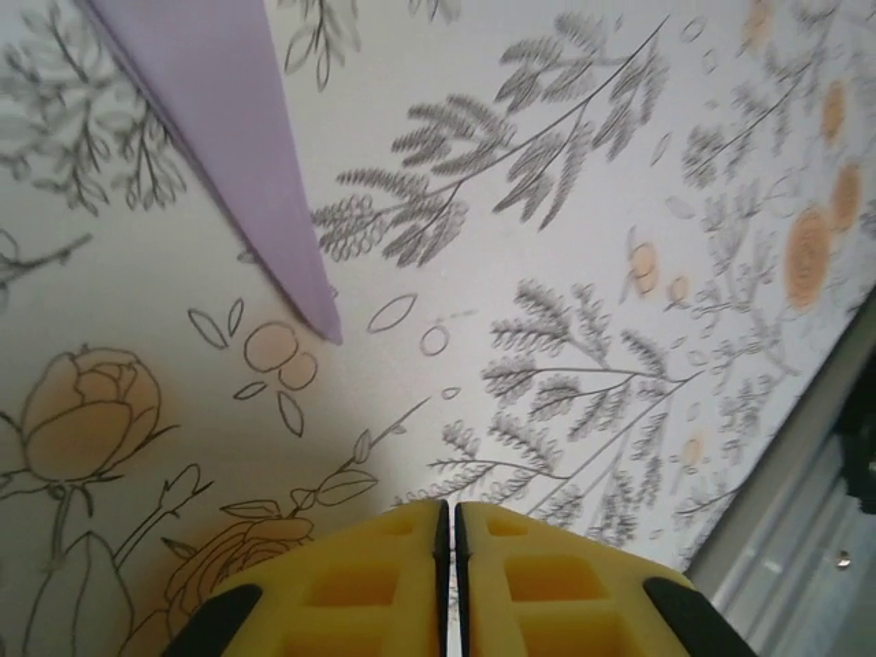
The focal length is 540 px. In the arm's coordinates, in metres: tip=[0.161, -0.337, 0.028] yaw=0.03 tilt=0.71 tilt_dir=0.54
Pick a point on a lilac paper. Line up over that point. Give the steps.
Lilac paper: pixel (199, 55)
Spot straight below the gripper: (406, 495)
Gap right in the image ≈ -0.034 m
Gap up in the image ≈ 0.076 m
Image right, in the arm's axes = (cos(yaw), sin(yaw)) = (cos(0.03), sin(0.03)) = (1.000, 0.030)
Image up, in the arm's axes = (-sin(yaw), cos(yaw)) = (-0.030, 1.000)
Move = gap right * image right + gap up * image up = -0.034 * (1.000, 0.030) + 0.076 * (-0.030, 1.000) = (-0.036, 0.075) m
Target = tip + move = (0.161, -0.337) + (-0.036, 0.075) = (0.125, -0.262) m
Length of the move = sqrt((-0.036)^2 + 0.075^2) = 0.083 m
Lined up to begin with (within 0.02 m)? 0.083 >= 0.02, so no
